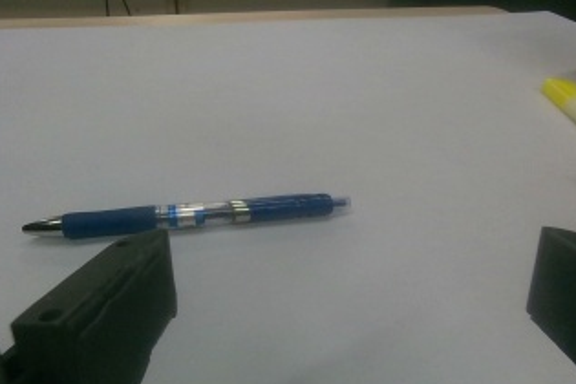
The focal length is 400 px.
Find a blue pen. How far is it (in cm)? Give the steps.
Pixel: (119, 222)
Edge pixels: (24, 230), (348, 200)
Apparent size = sqrt((348 - 24)^2 + (230 - 200)^2) = 325 px
Physical size: about 15.1 cm
Distance = focal length * physical size / apparent size = 400 * 15.1 / 325 = 18.6 cm
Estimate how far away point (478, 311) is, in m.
0.178
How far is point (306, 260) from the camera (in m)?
0.187
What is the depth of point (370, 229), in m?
0.208
